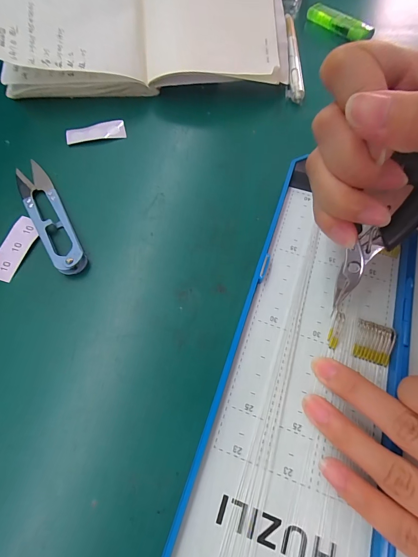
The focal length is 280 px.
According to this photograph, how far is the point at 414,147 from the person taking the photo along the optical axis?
0.343ft

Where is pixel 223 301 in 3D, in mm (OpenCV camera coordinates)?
(9, 14, 175)

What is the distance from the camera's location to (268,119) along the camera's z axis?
24.2 cm

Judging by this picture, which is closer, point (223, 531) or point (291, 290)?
point (223, 531)

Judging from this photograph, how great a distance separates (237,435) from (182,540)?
48 millimetres

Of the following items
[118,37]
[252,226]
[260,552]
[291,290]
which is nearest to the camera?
[260,552]

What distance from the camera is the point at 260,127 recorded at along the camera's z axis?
23.9 cm

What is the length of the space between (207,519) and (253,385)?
0.061 metres

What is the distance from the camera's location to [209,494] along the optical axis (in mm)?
131

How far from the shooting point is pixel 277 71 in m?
0.238

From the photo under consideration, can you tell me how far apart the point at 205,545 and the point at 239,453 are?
0.124 ft

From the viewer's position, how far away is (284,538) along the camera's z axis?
12.5 cm

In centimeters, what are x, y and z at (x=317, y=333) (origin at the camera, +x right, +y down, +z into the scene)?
(6.3, 3.2, 16.4)

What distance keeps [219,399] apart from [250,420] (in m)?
0.019

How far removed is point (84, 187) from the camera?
8.23 inches

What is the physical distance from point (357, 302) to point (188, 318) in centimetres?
10.3

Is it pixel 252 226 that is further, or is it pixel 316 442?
pixel 252 226

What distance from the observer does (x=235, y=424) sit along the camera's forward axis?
0.144 metres

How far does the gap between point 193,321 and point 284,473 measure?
8.8cm

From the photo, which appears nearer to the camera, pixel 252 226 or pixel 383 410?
pixel 383 410

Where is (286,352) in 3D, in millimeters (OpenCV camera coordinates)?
(43, 41, 159)

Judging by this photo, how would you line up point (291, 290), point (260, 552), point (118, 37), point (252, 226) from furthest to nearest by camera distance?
point (118, 37) > point (252, 226) > point (291, 290) > point (260, 552)

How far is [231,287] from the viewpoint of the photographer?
0.586 feet
